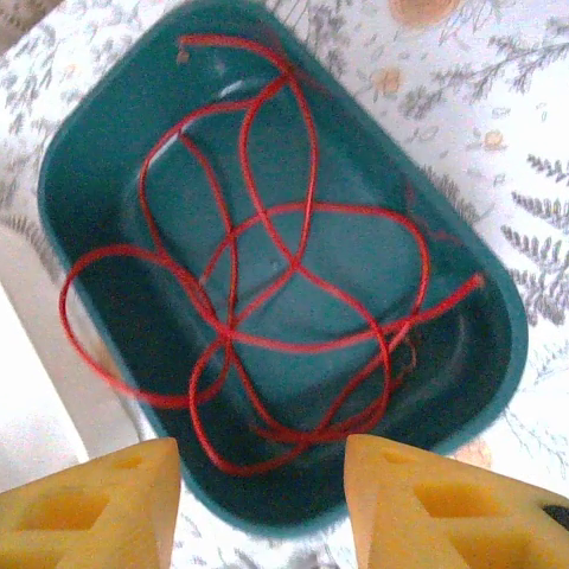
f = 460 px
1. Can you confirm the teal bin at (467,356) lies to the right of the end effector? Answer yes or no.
Yes
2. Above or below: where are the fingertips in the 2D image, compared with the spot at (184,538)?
Above
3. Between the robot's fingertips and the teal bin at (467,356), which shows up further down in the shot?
The robot's fingertips
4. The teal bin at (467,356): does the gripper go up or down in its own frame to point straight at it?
Down
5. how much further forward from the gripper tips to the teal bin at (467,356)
117mm
